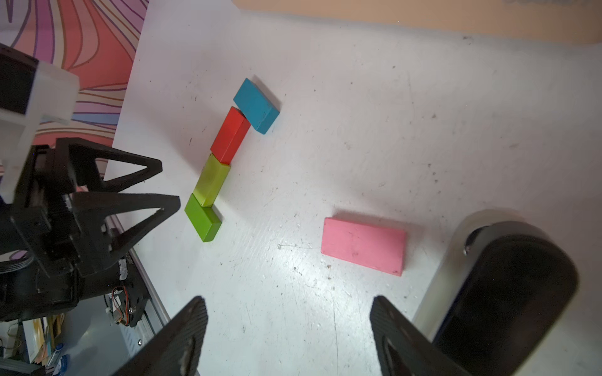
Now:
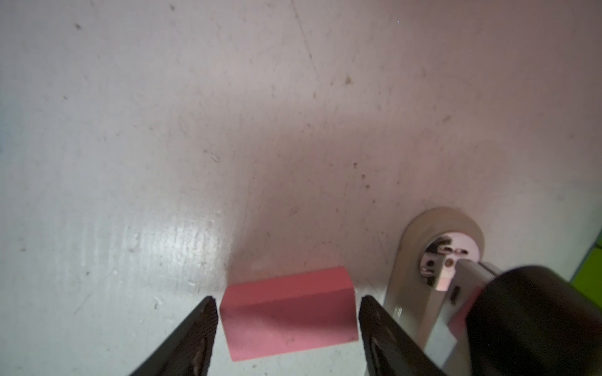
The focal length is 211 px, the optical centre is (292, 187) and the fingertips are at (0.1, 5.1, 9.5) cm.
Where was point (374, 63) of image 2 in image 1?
[455, 107]
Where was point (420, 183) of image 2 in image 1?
[483, 188]
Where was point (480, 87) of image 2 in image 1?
[551, 128]
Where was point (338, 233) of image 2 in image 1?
[407, 207]
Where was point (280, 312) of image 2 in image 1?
[355, 233]
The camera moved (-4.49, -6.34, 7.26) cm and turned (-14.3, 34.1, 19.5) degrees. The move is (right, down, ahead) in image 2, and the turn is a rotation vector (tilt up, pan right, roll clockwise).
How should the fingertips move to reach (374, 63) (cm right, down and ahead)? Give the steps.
In image 1: (455, 107)
Lens distortion: small
Without the rotation = (455, 107) rotated by (14.3, -34.1, -19.5) degrees = (277, 34)
Shift in x = 277 - 374 = -97 px
Pixels from centre = 277 - 292 = -15 px
Depth = (focal length · move right - pixels from centre · move ahead) / shift = (211 · (-4.49) - (-15) · 7.26) / (-97) = (-947.39 - (-108.9)) / (-97) = -838.49 / (-97) = 8.6 cm
Right of the camera ≈ 3.4 cm
Down from the camera ≈ -4.8 cm
From the fingertips = (right, down, depth) - fingertips = (3.4, -4.8, 8.6) - (0.1, 5.1, 9.5) = (3.3, -9.9, -0.9) cm
Between the fingers? no
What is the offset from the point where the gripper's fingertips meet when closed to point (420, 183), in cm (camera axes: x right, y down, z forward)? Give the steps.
In image 1: (483, 188)
Lens distortion: small
Without the rotation = (483, 188) rotated by (14.3, -34.1, -19.5) degrees = (312, 108)
Shift in x = 312 - 420 = -108 px
Pixels from centre = 312 - 292 = 20 px
Depth = (focal length · move right - pixels from centre · move ahead) / shift = (211 · (-4.49) - 20 · 7.26) / (-108) = (-947.39 - 145.2) / (-108) = -1092.59 / (-108) = 10.1 cm
Right of the camera = (x - centre x) · depth / focal length = (420 - 292) · 10.1 / 211 = 6.1 cm
Down from the camera = (y - centre y) · depth / focal length = (183 - 187) · 10.1 / 211 = -0.2 cm
From the fingertips = (right, down, depth) - fingertips = (6.1, -0.2, 10.1) - (0.1, 5.1, 9.5) = (6.0, -5.3, 0.6) cm
Between the fingers? no
